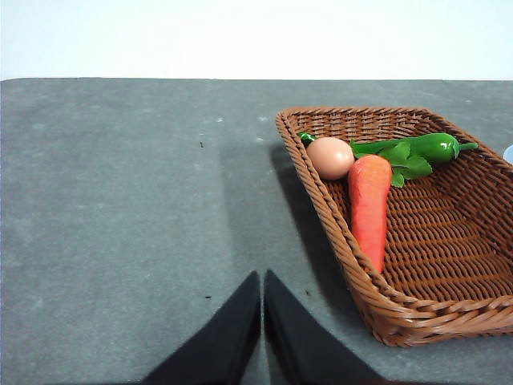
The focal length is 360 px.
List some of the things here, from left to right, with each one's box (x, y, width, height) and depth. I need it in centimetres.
brown wicker basket: [277, 107, 236, 239]; 27.9 cm
brown egg: [306, 137, 48, 43]; 35.6 cm
orange carrot: [348, 155, 44, 118]; 32.1 cm
green chili pepper: [349, 133, 129, 31]; 37.0 cm

